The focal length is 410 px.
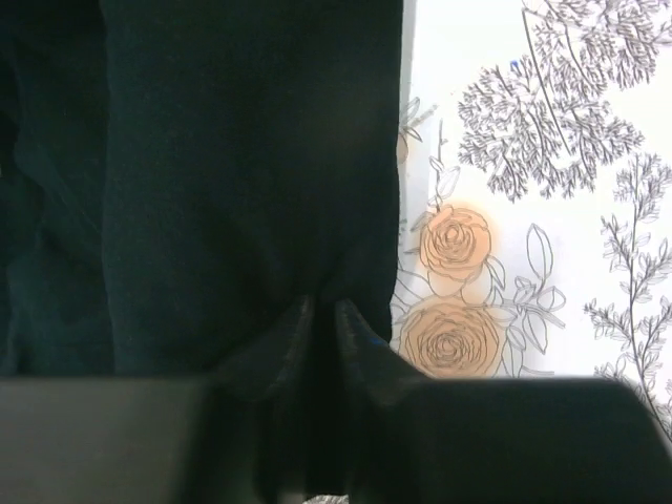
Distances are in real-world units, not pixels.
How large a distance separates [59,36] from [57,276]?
0.090 metres

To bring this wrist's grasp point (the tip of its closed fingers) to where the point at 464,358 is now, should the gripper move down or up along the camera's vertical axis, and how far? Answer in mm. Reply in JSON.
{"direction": "down", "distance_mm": 23}

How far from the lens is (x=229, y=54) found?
13.9 cm

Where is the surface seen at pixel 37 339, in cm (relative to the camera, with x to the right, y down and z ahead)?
(-12.1, 3.5, 17.0)

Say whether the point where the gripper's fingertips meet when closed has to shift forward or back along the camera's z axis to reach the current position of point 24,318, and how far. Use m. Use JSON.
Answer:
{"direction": "forward", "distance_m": 0.020}

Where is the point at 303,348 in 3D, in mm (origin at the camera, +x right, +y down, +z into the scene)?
(-6, 23, 102)

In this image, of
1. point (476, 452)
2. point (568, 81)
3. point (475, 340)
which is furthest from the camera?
point (475, 340)

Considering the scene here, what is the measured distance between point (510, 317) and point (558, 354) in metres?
0.024

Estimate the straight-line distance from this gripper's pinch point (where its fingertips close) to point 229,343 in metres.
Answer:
0.038

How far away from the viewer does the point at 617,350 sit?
6.04 inches

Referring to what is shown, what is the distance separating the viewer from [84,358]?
168 mm

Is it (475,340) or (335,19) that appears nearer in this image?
(335,19)

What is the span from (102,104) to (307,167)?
0.260 ft

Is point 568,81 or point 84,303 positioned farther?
point 84,303

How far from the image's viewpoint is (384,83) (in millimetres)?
141

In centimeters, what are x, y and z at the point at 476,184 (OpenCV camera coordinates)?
(5.3, -2.6, 14.8)

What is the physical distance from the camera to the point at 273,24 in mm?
136

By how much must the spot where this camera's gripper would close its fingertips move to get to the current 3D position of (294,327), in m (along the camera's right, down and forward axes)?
(-0.007, 0.001, -0.040)

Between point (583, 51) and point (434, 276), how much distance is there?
0.089m

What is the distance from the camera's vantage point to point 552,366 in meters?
0.159

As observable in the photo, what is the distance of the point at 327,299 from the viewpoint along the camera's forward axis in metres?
0.150

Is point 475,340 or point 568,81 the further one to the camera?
point 475,340

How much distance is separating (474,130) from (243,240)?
9.0cm

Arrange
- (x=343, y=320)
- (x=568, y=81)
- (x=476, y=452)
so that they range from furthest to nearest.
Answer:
(x=568, y=81) > (x=343, y=320) > (x=476, y=452)

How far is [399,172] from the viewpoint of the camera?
0.496 ft

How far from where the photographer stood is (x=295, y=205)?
14.9 cm

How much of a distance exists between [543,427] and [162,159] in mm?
141
